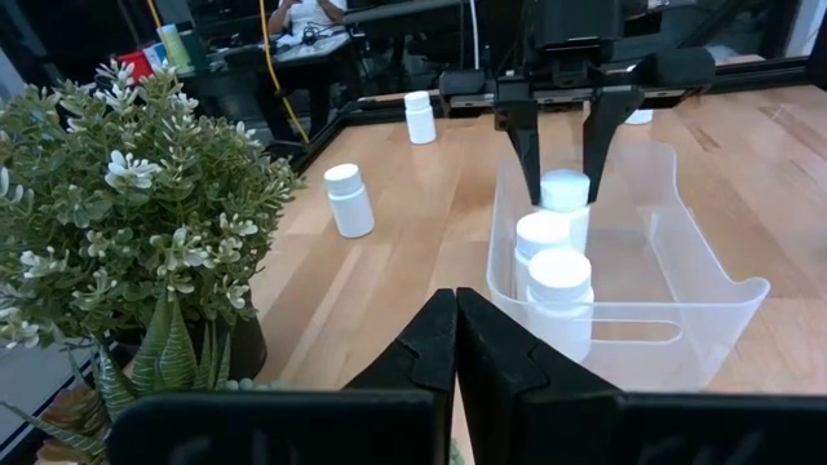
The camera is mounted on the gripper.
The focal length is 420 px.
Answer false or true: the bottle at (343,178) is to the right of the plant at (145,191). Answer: true
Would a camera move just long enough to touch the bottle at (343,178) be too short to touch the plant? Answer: no
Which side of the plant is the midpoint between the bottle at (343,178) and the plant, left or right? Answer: right
